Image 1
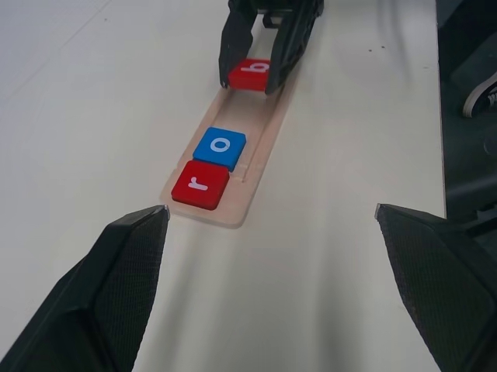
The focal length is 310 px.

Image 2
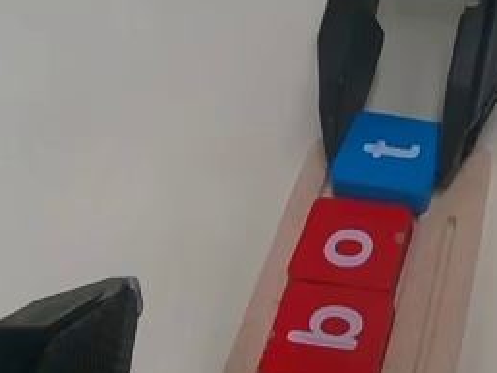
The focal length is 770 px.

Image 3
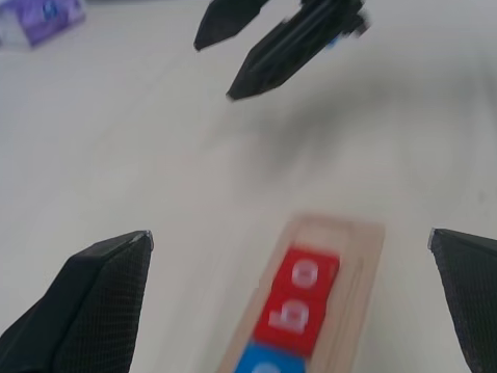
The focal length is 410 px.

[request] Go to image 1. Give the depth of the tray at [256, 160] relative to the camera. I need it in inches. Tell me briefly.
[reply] The depth is 8.2 in.
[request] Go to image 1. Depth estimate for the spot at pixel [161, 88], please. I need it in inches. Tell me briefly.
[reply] Depth: 10.4 in.
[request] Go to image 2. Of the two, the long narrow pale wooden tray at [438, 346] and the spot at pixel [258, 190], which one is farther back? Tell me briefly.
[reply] It would be the spot at pixel [258, 190].
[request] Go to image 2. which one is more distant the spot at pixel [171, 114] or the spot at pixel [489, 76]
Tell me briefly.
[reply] The spot at pixel [171, 114], I'd say.
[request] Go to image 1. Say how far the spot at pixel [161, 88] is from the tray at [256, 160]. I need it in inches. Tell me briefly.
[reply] They're about 4.7 in apart.
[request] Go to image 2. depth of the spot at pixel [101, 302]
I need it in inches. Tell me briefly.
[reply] Approximately 3.7 in.
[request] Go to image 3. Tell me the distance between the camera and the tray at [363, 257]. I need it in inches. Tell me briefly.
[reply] The camera is 8.6 in from the tray at [363, 257].
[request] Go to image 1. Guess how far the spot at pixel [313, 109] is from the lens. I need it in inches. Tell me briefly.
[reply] About 9.2 in.
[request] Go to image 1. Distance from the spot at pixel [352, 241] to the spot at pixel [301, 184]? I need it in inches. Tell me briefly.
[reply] Somewhere around 1.9 in.
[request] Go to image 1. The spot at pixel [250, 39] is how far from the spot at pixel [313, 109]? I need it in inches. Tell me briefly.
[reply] 2.8 in or so.
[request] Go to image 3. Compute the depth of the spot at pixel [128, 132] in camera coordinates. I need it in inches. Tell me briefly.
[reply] I'd say 14.5 in.
